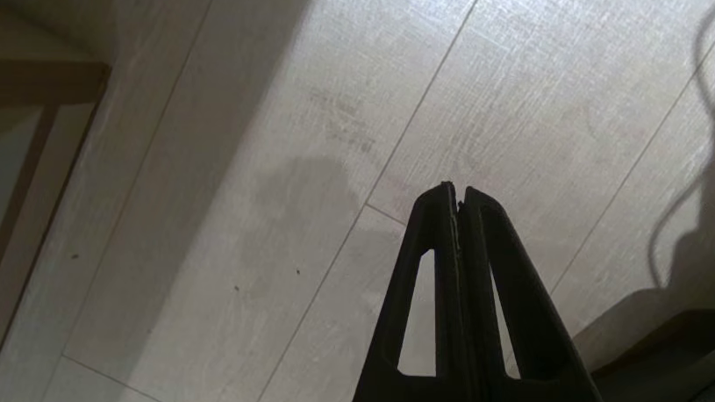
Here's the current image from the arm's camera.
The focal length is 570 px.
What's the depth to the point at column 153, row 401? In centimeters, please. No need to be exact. 59
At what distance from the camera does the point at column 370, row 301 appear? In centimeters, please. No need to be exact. 55
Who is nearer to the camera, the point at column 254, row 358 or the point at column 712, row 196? point at column 712, row 196
